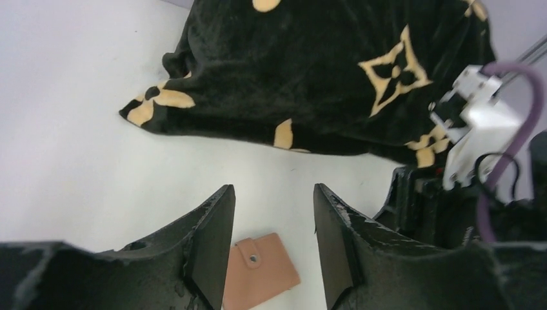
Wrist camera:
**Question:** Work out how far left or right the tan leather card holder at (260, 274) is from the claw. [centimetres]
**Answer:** 1.9 cm to the left.

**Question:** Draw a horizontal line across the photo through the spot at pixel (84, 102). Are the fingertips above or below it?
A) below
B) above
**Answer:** A)

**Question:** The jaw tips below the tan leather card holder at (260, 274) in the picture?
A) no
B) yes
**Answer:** A)

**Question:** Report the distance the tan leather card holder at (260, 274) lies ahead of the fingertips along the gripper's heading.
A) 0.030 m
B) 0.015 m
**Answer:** A)

